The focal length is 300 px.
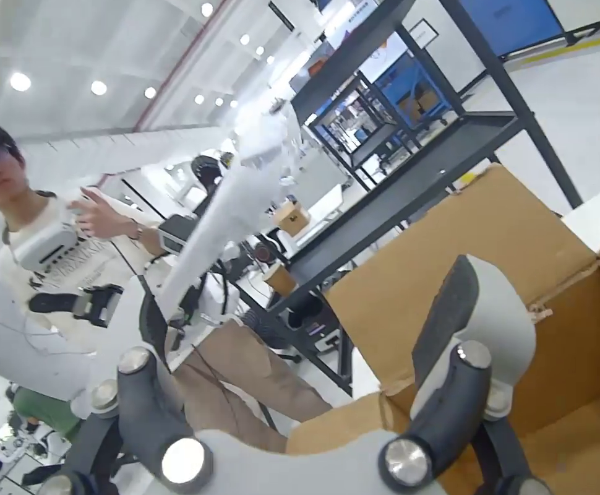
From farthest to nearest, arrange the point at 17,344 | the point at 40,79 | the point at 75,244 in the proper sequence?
the point at 40,79 > the point at 75,244 > the point at 17,344

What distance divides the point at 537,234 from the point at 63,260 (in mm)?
1027

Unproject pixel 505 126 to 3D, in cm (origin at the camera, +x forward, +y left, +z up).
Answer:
(56.3, -40.4, 23.5)

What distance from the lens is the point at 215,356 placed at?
0.87m

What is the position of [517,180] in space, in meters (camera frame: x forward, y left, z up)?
(0.258, -0.196, 0.058)

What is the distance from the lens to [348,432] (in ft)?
0.95

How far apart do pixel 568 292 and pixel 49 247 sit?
104.7 cm

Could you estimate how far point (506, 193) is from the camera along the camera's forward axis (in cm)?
26.1

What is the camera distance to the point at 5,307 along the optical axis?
407 mm

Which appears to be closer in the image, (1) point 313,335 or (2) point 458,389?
(2) point 458,389

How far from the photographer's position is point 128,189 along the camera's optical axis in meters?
5.24

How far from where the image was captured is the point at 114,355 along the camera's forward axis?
0.09 meters

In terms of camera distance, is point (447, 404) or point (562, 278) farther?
point (562, 278)

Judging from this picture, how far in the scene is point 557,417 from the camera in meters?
0.28

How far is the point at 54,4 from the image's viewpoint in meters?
3.21

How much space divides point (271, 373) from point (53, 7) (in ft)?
15.79

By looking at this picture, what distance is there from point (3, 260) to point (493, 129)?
49.04 inches

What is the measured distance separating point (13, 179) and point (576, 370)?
1196 millimetres

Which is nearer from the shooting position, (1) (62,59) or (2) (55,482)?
(2) (55,482)

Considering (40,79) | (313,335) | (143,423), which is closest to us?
(143,423)

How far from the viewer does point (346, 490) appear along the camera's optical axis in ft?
0.17

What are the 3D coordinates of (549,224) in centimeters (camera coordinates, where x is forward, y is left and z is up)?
(24.4, -21.5, 1.7)

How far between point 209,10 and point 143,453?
249.52 inches
